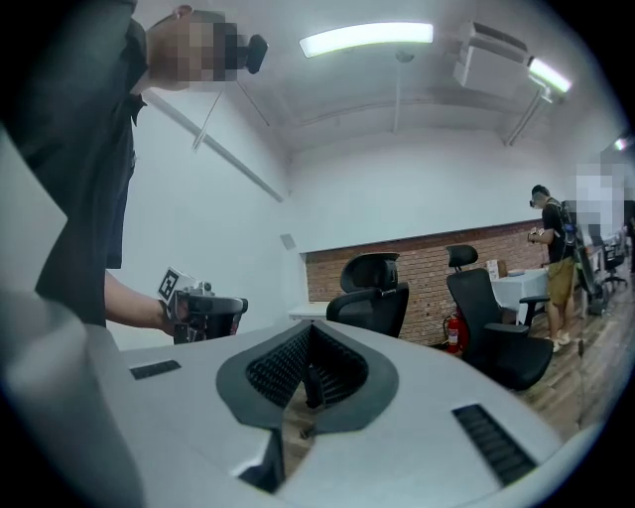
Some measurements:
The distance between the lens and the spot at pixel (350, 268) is 0.62 m.
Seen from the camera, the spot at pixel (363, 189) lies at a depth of 1.87 m.
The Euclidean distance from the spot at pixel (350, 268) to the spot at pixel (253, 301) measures 1.08 m.
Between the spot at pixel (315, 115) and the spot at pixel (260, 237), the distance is 1.91 m.
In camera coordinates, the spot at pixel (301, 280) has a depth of 2.01 m.
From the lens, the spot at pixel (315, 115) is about 1.75 m away.
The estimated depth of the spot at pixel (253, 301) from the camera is 1.31 m.
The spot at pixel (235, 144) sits 1.17 m from the camera.
